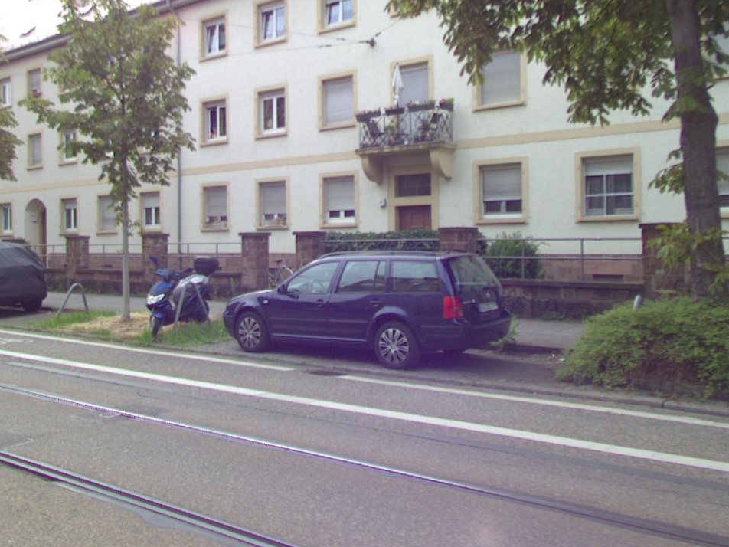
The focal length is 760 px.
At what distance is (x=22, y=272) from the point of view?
54.5ft

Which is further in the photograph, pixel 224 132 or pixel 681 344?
pixel 224 132

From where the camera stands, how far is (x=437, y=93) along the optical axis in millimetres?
21606

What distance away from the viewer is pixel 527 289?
13.9 metres

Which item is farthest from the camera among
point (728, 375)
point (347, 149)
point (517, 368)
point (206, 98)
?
point (206, 98)

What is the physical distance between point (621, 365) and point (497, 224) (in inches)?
485

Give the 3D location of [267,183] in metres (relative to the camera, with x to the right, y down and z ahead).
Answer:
(-3.27, -2.93, 25.29)

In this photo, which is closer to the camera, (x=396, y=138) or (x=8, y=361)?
(x=8, y=361)

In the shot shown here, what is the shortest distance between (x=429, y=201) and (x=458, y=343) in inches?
500

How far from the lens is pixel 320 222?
24.1 metres

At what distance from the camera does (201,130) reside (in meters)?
27.0

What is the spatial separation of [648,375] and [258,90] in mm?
19481

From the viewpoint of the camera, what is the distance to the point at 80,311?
1757 cm

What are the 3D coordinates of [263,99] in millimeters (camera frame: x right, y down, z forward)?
(-3455, -5722, 25471)

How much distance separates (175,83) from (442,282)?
23.3 ft

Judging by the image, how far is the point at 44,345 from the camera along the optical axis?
12496 millimetres

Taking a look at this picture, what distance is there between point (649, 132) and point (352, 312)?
11.4 m

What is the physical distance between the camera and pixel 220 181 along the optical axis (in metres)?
26.5

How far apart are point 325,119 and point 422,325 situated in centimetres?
1543

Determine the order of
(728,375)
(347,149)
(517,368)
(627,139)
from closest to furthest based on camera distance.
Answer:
1. (728,375)
2. (517,368)
3. (627,139)
4. (347,149)

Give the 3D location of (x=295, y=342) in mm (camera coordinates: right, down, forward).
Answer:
(-990, 947, 10812)

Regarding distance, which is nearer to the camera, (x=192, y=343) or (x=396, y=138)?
(x=192, y=343)

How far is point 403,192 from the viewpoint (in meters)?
23.0
